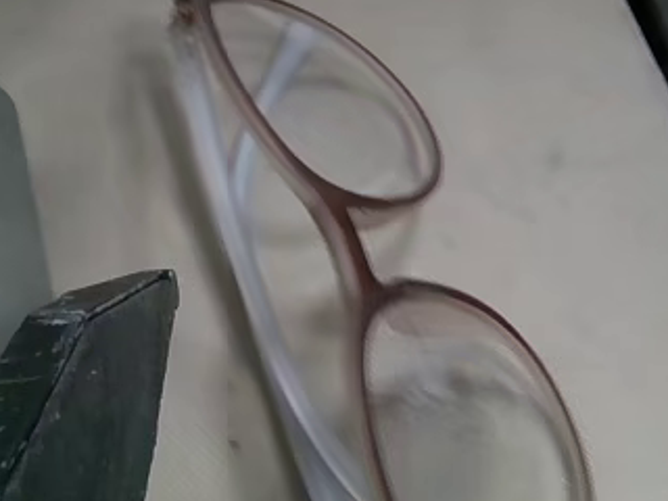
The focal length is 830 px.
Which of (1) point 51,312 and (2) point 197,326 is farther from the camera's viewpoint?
(2) point 197,326

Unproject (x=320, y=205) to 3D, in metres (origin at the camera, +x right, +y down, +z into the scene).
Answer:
(-0.002, -0.008, 0.137)

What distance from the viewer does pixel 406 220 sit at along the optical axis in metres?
0.144

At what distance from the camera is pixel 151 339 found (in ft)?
0.310

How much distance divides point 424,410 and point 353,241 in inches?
1.14

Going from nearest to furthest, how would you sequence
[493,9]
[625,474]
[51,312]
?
[51,312] < [625,474] < [493,9]

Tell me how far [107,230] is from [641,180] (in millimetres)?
98

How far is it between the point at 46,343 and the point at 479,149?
98 mm

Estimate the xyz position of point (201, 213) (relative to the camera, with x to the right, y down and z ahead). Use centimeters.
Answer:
(-2.2, -0.6, 14.1)

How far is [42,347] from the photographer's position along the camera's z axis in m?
0.075

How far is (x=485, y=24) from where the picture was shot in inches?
6.68

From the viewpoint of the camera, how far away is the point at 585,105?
16.1 centimetres

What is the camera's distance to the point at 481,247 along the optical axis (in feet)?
0.472

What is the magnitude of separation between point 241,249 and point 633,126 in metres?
0.082

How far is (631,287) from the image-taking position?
14.3 cm

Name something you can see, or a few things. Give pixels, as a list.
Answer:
- glasses (362, 318)

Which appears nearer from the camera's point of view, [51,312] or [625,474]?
[51,312]

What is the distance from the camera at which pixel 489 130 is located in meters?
0.156
